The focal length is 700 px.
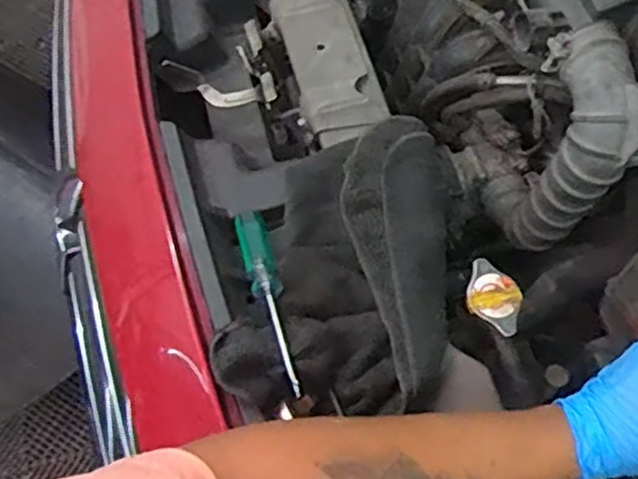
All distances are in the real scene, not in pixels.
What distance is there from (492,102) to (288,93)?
22.0cm

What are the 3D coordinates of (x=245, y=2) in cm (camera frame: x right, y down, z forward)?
(-7.9, -25.6, 76.4)

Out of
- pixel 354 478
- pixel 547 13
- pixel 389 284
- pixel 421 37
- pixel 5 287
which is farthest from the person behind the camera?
pixel 5 287

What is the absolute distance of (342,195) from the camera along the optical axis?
1.905 ft

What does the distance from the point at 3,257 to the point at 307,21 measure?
3.749 feet

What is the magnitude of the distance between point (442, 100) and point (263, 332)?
35.7cm

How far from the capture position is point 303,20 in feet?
2.27

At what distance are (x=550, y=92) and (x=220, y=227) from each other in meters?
0.36

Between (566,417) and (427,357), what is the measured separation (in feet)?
0.35

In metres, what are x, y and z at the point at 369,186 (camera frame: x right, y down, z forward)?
(0.042, -0.044, 0.577)

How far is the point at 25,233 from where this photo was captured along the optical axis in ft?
5.26

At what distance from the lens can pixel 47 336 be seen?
1464mm

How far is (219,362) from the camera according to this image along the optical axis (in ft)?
1.66

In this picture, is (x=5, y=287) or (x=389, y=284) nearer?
(x=389, y=284)

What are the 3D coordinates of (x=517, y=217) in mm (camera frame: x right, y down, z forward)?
(207, -23, 721)

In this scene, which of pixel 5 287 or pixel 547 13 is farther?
pixel 5 287

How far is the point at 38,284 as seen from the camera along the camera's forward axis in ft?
5.04

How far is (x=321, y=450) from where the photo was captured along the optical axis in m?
0.39

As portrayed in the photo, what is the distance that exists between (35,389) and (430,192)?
1052 millimetres

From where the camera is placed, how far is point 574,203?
0.64 meters

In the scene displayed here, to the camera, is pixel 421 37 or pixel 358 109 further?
pixel 421 37

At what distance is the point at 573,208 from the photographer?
646mm

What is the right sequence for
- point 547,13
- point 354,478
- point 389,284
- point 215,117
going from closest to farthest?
point 354,478
point 389,284
point 547,13
point 215,117
